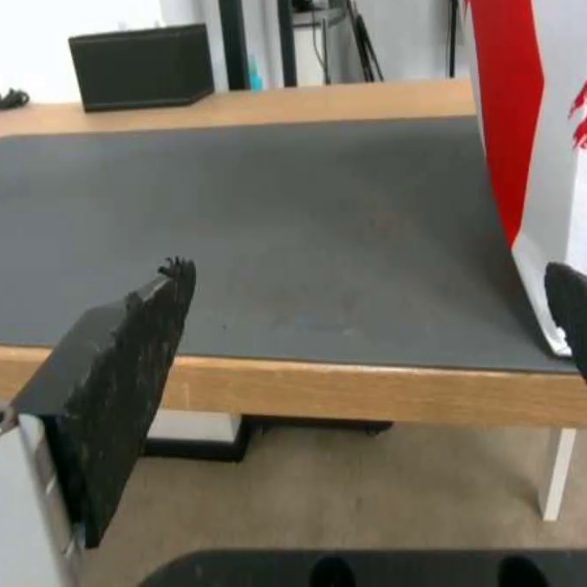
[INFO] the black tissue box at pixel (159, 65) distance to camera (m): 0.71
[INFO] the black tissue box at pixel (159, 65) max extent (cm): 23
